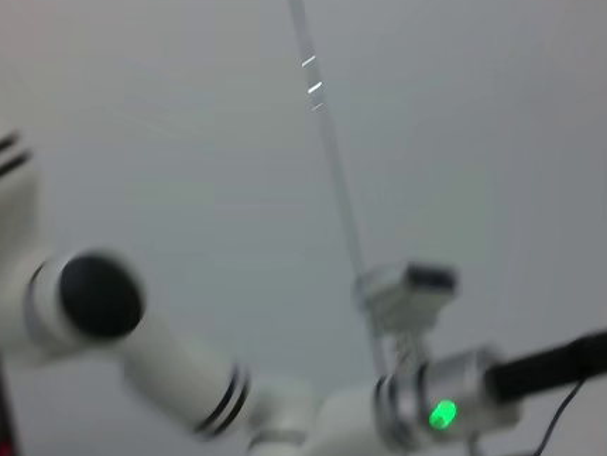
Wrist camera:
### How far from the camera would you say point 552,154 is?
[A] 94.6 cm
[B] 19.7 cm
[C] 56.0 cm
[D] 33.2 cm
A

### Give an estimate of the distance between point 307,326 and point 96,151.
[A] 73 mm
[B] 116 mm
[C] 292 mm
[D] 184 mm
C

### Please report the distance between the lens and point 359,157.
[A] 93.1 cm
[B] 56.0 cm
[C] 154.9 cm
A

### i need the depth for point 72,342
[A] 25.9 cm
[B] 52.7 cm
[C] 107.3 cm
B

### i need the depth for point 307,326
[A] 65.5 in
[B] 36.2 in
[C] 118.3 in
B

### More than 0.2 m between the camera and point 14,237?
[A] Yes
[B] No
A

